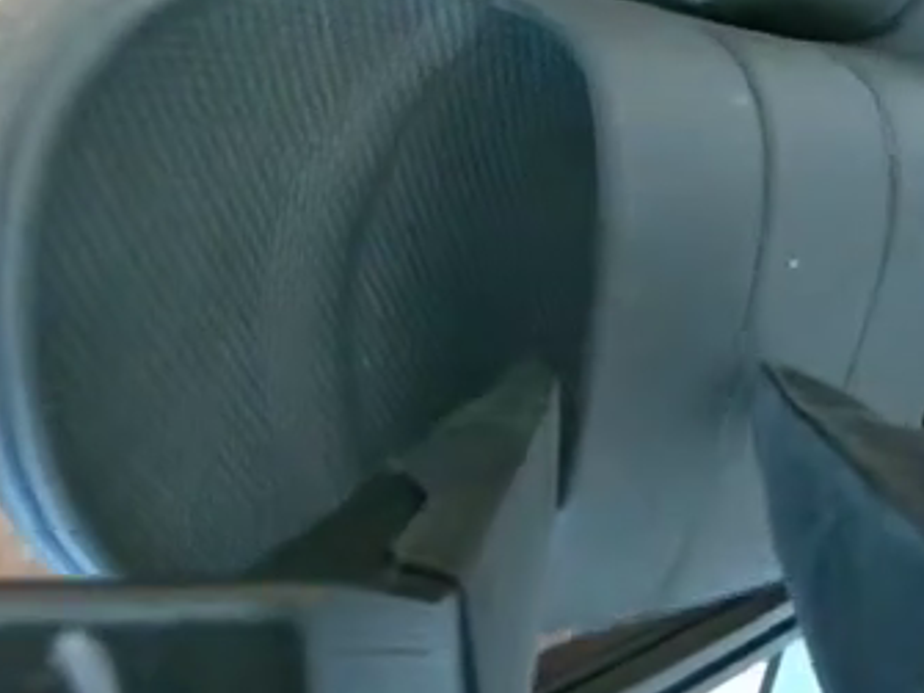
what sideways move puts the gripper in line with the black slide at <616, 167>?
left by 0.006 metres
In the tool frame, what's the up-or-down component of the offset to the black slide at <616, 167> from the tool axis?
up by 0.028 metres
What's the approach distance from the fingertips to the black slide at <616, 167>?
0.005 metres
